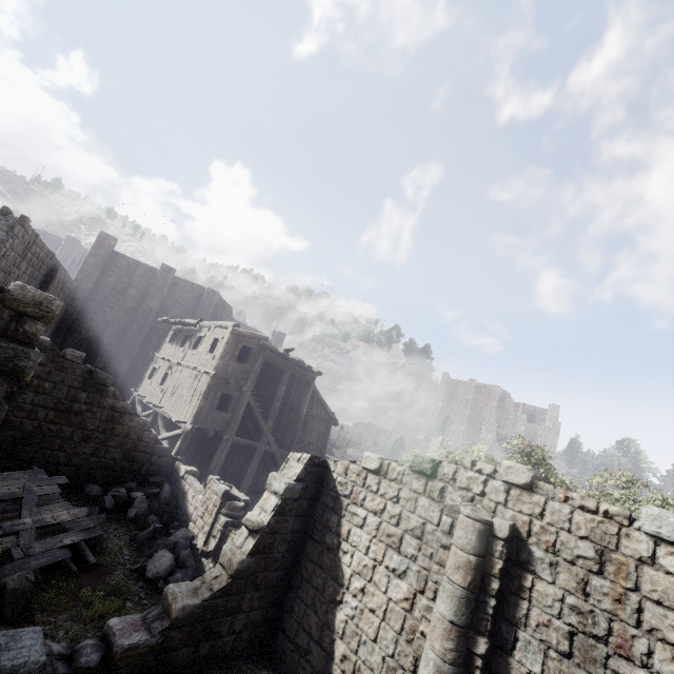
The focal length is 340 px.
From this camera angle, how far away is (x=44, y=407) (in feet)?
41.6

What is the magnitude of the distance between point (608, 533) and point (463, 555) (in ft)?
8.33

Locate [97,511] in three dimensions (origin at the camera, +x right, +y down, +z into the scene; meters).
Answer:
(-8.80, 6.40, 12.38)

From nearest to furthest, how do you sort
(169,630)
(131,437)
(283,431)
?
(169,630) → (131,437) → (283,431)

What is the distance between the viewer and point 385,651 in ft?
24.2

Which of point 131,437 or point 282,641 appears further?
point 131,437

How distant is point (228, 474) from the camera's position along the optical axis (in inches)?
819

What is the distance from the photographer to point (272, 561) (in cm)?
918

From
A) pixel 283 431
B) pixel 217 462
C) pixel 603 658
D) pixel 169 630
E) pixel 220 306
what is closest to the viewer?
pixel 603 658

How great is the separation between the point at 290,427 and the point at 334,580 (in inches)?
625

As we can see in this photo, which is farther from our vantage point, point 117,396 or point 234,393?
point 234,393

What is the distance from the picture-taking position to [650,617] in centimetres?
529

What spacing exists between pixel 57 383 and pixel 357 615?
517 inches

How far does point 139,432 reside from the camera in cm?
1505

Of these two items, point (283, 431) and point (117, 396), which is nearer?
point (117, 396)

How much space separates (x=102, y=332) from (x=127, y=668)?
2707 cm

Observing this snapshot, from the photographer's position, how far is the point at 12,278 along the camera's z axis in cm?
1379

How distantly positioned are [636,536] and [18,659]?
34.5 feet

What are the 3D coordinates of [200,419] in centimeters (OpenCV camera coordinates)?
(-706, 428, 1745)

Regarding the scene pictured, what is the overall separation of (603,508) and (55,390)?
1704cm

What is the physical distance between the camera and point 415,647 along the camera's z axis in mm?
6832

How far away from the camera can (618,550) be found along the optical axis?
5.80 m

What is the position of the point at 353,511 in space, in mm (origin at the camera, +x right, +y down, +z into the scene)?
(447, 4768, 9219)
